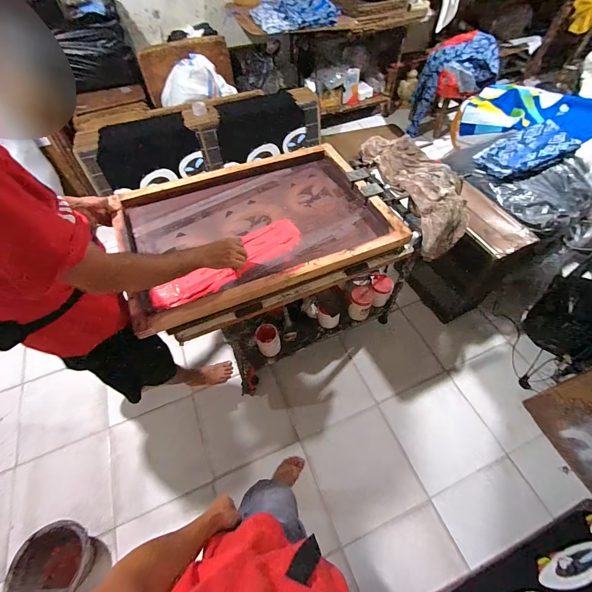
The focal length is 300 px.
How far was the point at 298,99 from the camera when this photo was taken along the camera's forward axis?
1987 mm

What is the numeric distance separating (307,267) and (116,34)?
7.526 ft

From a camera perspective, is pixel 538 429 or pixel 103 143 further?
pixel 103 143

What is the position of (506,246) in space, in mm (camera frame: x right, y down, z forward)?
(863, -206, 1241)

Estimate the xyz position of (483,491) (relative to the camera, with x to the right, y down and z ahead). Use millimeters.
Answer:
(763, 794, 1257)

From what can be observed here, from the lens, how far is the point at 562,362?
4.793 feet

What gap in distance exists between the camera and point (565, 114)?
1774mm

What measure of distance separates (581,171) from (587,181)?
2.30 inches

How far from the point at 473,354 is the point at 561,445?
47.4cm

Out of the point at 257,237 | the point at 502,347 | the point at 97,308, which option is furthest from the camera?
the point at 502,347

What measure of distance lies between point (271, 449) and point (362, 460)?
1.353ft

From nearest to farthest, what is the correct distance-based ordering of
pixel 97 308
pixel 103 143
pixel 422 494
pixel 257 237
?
pixel 97 308 < pixel 257 237 < pixel 422 494 < pixel 103 143

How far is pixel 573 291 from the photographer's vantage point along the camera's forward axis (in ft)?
5.29

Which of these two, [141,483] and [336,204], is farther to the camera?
[141,483]

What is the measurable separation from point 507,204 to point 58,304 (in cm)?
170.7

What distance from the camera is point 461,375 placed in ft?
5.15

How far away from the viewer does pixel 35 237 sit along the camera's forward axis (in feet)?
1.89

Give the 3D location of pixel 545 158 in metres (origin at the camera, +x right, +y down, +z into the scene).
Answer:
(1.199, -0.664, 1.450)

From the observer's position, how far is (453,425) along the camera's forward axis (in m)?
1.40

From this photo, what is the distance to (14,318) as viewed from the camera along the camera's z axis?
0.67 meters

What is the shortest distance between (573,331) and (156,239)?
193.2 centimetres

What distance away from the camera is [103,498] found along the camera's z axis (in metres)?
1.29

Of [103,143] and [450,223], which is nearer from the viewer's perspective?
[450,223]
